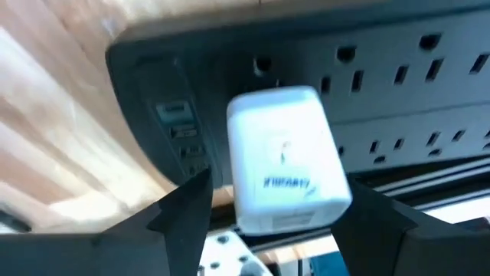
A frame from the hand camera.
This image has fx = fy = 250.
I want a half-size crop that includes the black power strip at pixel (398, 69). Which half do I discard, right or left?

left

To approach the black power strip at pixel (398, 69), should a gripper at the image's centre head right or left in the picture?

right

